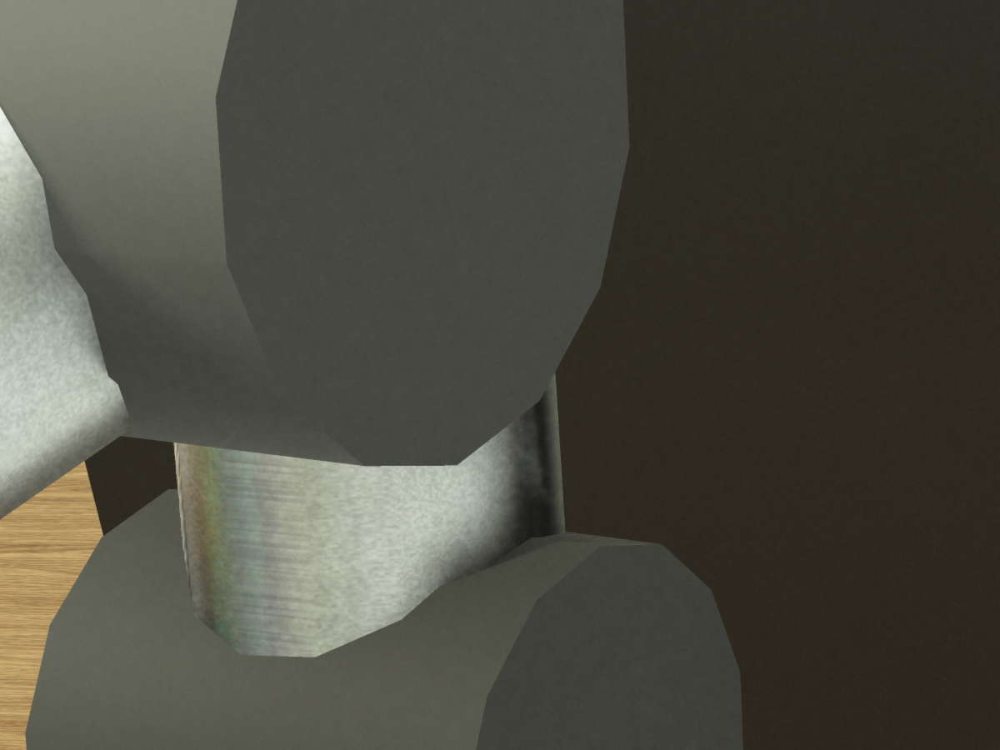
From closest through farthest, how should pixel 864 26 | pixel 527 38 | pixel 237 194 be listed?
pixel 237 194 → pixel 527 38 → pixel 864 26

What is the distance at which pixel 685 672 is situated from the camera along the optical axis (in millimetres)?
835

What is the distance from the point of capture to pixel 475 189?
60.4 centimetres

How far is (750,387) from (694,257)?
0.174ft

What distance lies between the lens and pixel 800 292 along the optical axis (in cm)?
133.7

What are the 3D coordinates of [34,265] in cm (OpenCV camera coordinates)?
(-7.0, -1.6, 57.1)

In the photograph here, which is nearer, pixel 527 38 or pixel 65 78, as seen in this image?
pixel 65 78

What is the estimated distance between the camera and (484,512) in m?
0.80

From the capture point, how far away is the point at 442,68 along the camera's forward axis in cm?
59.3

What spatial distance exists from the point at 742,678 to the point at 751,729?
0.072ft

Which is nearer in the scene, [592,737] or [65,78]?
[65,78]

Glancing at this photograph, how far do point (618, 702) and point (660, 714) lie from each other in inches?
0.69

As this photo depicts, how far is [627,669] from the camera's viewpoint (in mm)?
816

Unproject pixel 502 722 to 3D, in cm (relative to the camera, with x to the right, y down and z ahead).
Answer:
(0.1, 7.1, 77.8)

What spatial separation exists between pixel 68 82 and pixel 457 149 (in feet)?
0.22

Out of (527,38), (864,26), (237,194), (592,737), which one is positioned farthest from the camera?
(864,26)

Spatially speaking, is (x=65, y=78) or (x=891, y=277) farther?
(x=891, y=277)

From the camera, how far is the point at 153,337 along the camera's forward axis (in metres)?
0.57

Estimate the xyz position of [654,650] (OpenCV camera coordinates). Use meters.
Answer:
(0.033, 0.060, 0.824)

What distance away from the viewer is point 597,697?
0.81 m

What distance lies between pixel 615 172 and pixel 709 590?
22.2 centimetres

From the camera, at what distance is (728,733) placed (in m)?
0.85

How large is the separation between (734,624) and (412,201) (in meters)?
0.83
